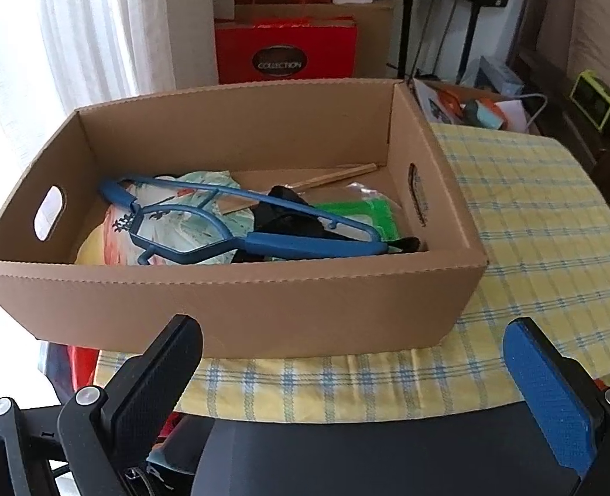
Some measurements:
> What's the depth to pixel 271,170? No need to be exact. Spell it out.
Seventeen inches.
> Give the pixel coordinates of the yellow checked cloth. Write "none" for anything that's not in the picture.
542,248
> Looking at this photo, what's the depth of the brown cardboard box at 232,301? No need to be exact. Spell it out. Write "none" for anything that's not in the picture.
Eight inches.
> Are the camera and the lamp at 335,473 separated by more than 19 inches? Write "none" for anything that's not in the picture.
none
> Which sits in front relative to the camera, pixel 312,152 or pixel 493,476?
Pixel 493,476.
